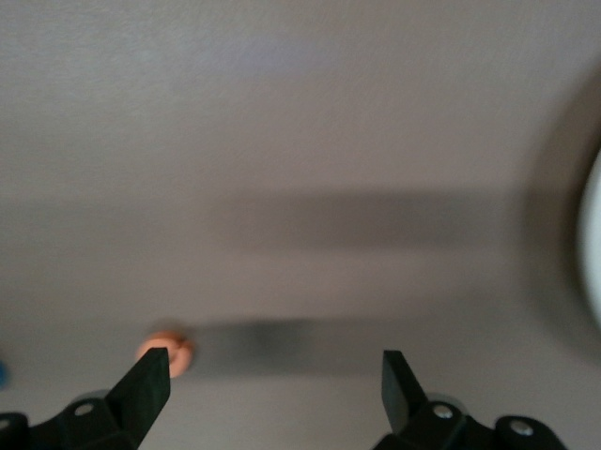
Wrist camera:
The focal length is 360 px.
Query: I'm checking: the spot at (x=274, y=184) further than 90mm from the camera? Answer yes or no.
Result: Yes
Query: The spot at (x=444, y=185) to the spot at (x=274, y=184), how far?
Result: Around 85mm
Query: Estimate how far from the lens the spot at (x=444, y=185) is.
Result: Around 182mm
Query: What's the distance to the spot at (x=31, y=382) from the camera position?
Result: Around 209mm
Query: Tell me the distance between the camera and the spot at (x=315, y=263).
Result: Around 192mm
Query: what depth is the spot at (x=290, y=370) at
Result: Around 208mm
